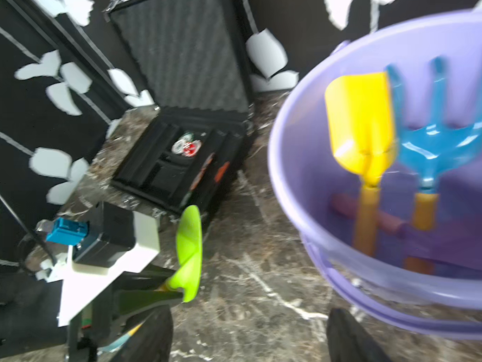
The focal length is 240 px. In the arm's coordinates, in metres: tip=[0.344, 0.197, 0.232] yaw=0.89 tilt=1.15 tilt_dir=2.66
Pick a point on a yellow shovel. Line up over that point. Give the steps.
Yellow shovel: at (359, 104)
Going straight down, the gripper lands at: (329, 353)
Error right in the image ≈ 0.082 m
Error up in the image ≈ 0.172 m
Image right, in the arm's axes = (cos(yaw), sin(yaw)) = (cos(0.89), sin(0.89)) = (0.629, 0.777)
Image up, in the arm's axes = (-sin(yaw), cos(yaw)) = (-0.777, 0.629)
Move = error right * image right + error up * image up = 0.082 * (0.629, 0.777) + 0.172 * (-0.777, 0.629) = (-0.082, 0.172) m
Target = tip + move = (0.344, 0.197) + (-0.082, 0.172) = (0.262, 0.369) m
Distance to move = sqrt((-0.082)^2 + 0.172^2) = 0.191 m
Lined up before moving (within 0.02 m)? 0.191 >= 0.02, so no
